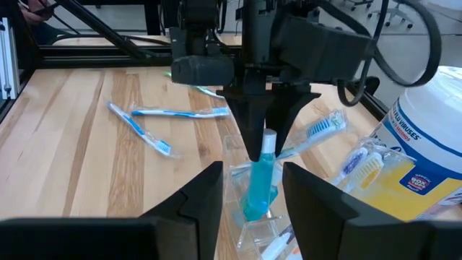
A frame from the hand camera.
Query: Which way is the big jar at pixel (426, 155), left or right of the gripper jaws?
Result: right
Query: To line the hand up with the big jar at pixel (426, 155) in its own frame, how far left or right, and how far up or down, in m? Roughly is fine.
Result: 0.17 to the right, 0.04 down
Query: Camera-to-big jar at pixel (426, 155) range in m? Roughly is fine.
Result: 0.21
